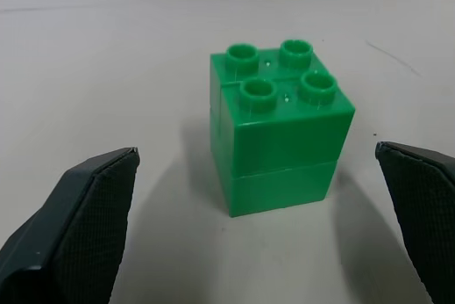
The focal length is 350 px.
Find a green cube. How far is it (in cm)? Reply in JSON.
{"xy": [280, 126], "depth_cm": 8.7}
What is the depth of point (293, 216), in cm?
11.0
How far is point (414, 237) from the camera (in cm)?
8.2
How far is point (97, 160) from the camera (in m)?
0.086
